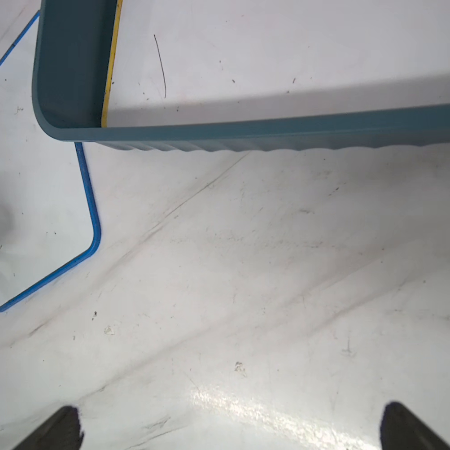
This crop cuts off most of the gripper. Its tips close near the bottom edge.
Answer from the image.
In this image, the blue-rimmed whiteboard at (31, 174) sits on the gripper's left.
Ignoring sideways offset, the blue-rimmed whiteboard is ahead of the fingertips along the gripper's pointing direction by 0.31 metres.
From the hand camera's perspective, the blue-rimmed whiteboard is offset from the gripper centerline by 0.01 metres up.
